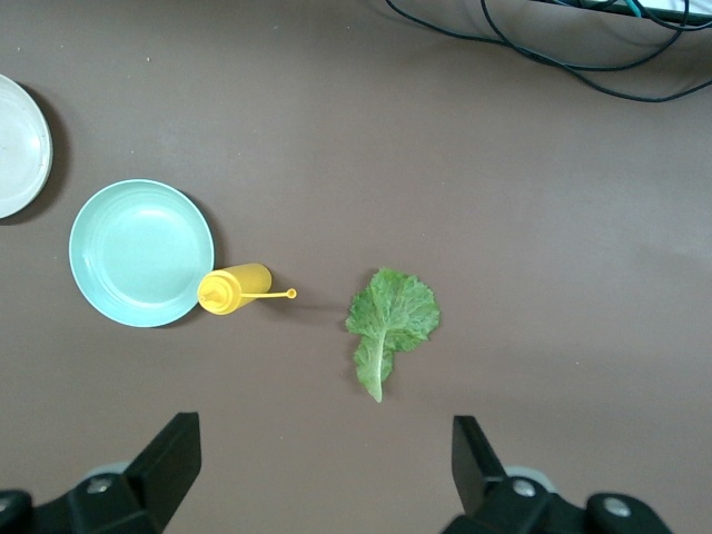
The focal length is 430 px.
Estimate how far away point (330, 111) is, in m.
0.57
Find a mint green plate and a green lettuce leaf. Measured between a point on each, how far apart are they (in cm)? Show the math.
Mint green plate: at (141, 253), depth ≈ 59.1 cm
Green lettuce leaf: at (394, 314), depth ≈ 57.8 cm
Gap across the image ≈ 35.6 cm
Depth gap = 59.1 - 57.8 = 1.3 cm
Total distance = sqrt(gap across the image^2 + depth gap^2) = sqrt(35.6^2 + 1.3^2) = 35.6 cm
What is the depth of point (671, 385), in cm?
59.2
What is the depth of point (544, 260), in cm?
58.4
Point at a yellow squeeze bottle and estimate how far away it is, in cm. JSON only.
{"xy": [228, 288], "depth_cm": 44.7}
